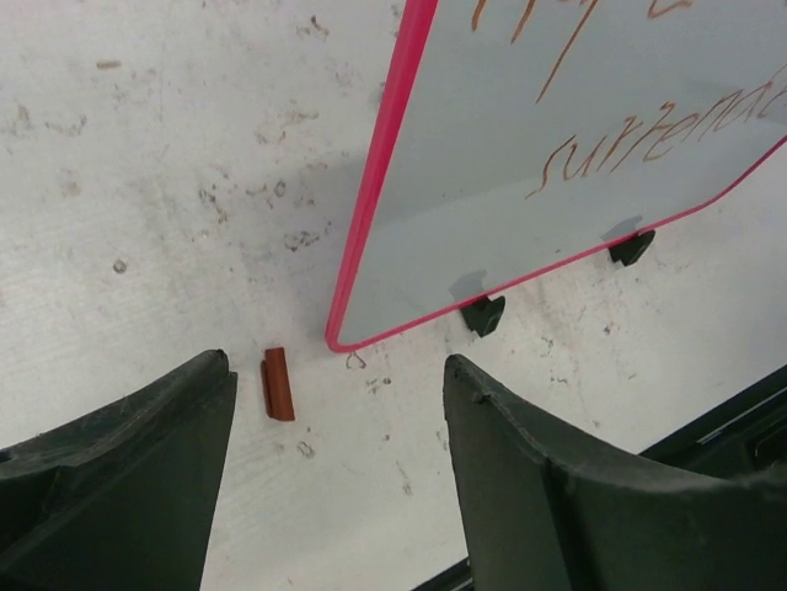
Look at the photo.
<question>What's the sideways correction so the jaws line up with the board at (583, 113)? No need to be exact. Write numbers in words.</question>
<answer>right four inches</answer>
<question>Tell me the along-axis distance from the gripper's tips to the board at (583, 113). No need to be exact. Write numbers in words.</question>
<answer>four inches</answer>
